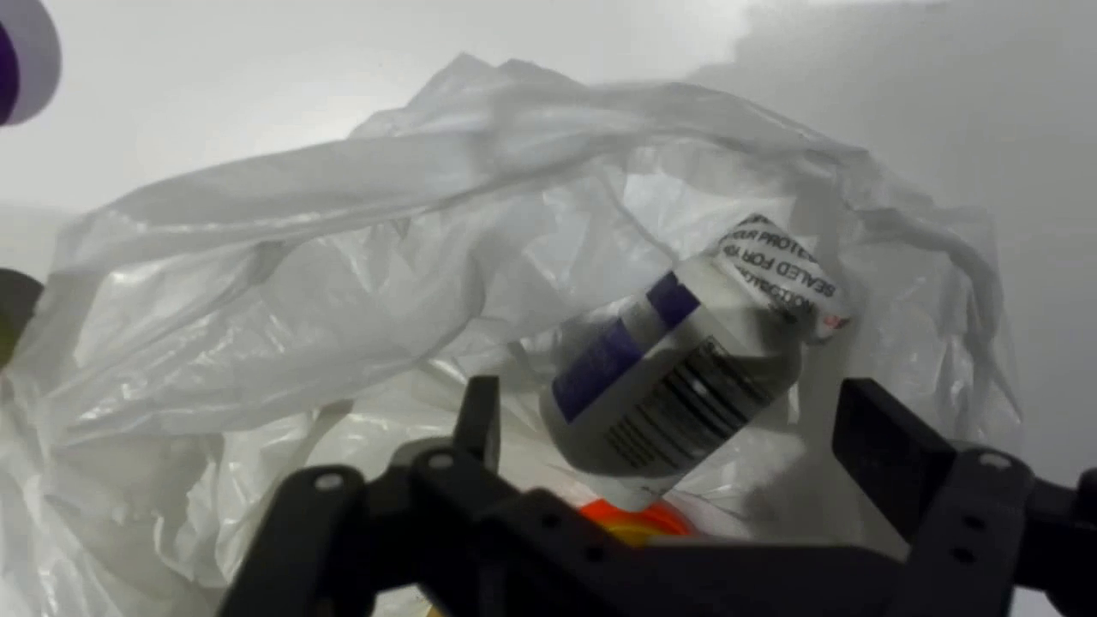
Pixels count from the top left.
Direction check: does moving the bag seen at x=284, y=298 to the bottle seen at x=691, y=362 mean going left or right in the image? right
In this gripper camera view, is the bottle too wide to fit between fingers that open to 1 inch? yep
